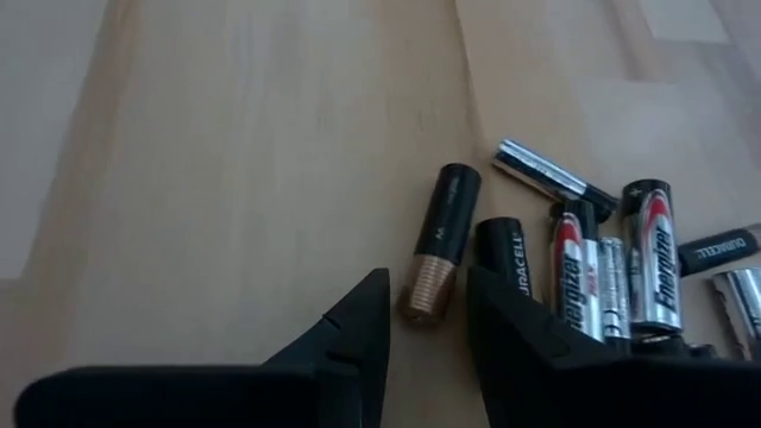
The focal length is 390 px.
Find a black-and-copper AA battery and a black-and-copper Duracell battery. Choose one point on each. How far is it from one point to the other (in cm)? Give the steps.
Black-and-copper AA battery: pixel (501, 244), depth ~ 11.5 cm
Black-and-copper Duracell battery: pixel (442, 239), depth ~ 11.2 cm
Offset in the image plane ~ 1.8 cm
Depth offset = 11.5 - 11.2 = 0.3 cm
Total distance = sqrt(offset in the image plane**2 + depth offset**2) = sqrt(1.8**2 + 0.3**2) = 1.8 cm
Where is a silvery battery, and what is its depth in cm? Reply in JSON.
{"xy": [735, 283], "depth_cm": 12.2}
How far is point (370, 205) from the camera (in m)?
0.125
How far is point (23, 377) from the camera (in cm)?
9.5
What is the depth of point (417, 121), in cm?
14.1
